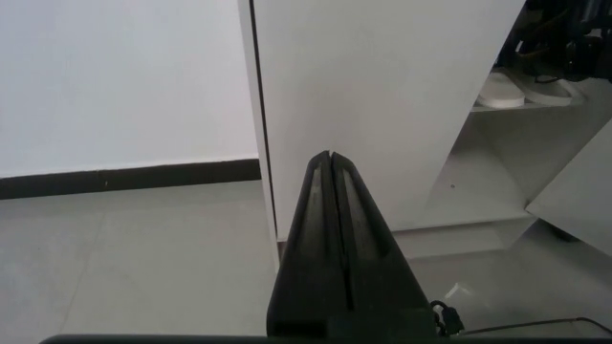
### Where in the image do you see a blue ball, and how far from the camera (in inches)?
blue ball not visible

### Give a pixel on the floor, and its distance along the optical axis in inches.
(124, 258), 27.8 inches

### Which sits in front relative to the camera, pixel (75, 275) or pixel (562, 98)?
pixel (562, 98)

